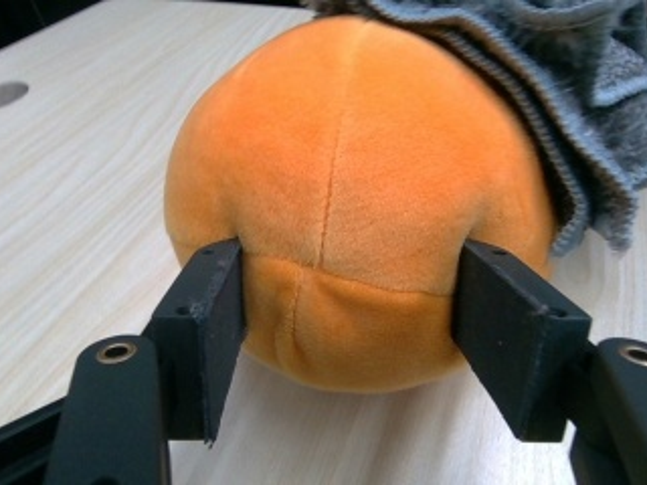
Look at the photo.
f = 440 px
Q1. depth from camera for the surface at (373, 435)
[millimeters] Format: JSON
A1. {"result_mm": 159}

Q2. Is the distance from the camera to the surface at (601, 277) smaller than the distance from the camera to the surface at (492, 140)? Format: JSON
A2. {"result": false}

Q3. Based on this photo, what's the distance between the surface at (235, 457) and the surface at (601, 277)? [millimeters] Format: JSON
A3. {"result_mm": 178}

Q4. distance camera the surface at (235, 457)
[millimeters] Format: JSON
A4. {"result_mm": 155}

Q5. Distance of the surface at (154, 320) from the lens? [millimeters] Format: JSON
A5. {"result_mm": 69}

Q6. Estimate how far from the lens the surface at (150, 176) is. [millimeters] Format: JSON
A6. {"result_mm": 273}

Q7. Would the surface at (360, 348) be more than 210 millimetres from the camera in this shot? Format: JSON
A7. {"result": false}

Q8. How far apart are the surface at (373, 435) and the surface at (492, 140) in real space, point to point? [millimeters] Format: JSON
A8. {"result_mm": 109}

